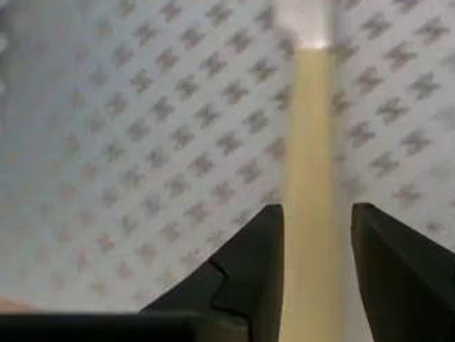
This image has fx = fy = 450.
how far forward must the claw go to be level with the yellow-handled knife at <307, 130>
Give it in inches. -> 1.3 inches.
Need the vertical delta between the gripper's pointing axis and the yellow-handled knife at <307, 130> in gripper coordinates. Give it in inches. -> 0.5 inches up.
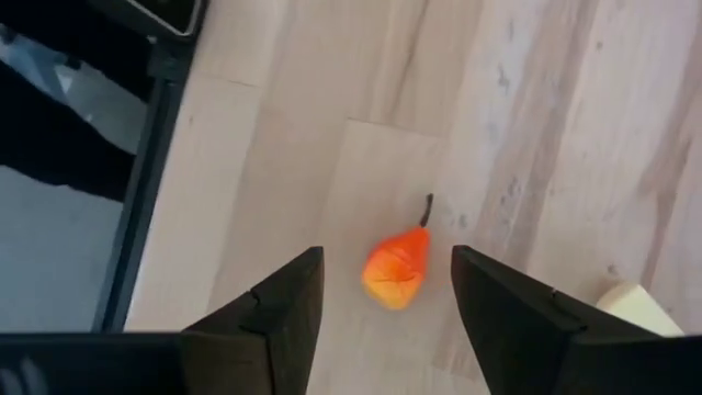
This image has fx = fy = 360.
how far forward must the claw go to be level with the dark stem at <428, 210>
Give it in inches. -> 2.2 inches.
